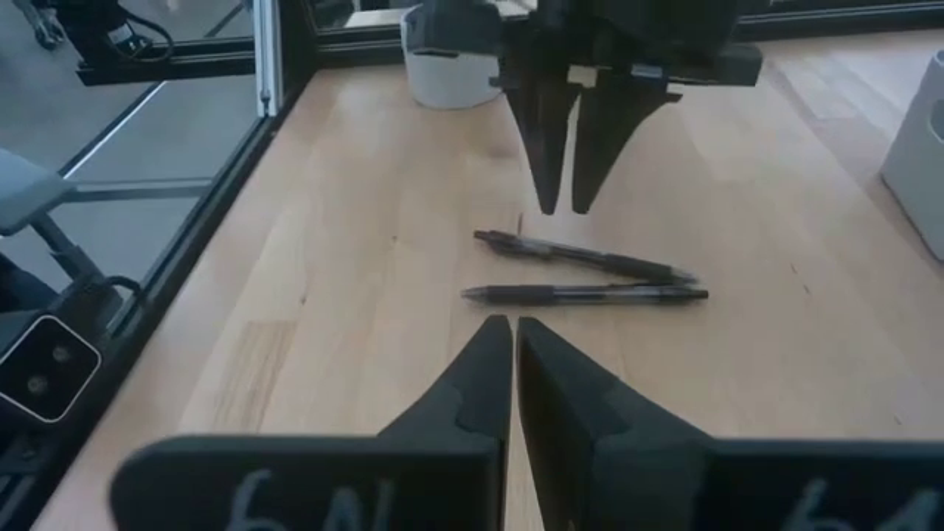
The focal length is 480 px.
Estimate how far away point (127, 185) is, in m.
1.927
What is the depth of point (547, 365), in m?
0.080
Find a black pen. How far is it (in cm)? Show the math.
Location: (621, 294)
Edges: (462, 295), (708, 295)
Apparent span = 708 - 462 = 246 px
True span: about 14.6 cm
Depth = focal length * true span / apparent span = 480 * 14.6 / 246 = 28.5 cm
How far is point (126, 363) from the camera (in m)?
0.279
